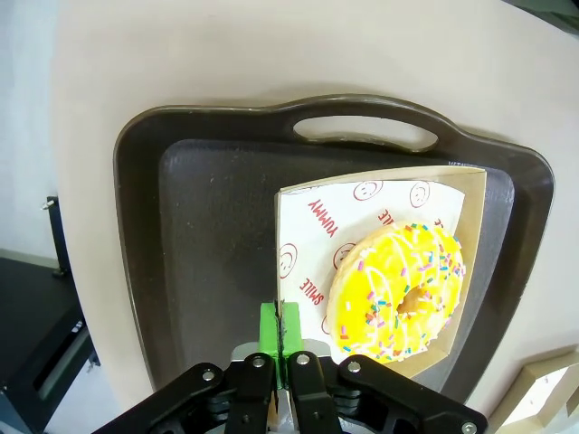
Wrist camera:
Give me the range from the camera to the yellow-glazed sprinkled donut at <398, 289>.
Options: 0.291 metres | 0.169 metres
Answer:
0.169 metres
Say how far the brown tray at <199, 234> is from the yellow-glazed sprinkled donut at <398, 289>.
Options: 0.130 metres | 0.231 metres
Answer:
0.130 metres
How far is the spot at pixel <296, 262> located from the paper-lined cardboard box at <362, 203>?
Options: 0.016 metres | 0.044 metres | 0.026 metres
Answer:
0.044 metres
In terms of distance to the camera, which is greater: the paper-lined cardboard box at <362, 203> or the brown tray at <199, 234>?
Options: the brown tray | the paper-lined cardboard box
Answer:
the brown tray
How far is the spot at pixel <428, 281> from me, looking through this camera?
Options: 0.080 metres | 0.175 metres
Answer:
0.175 metres
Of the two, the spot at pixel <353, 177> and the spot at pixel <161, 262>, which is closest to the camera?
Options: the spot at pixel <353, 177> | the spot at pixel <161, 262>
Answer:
the spot at pixel <353, 177>
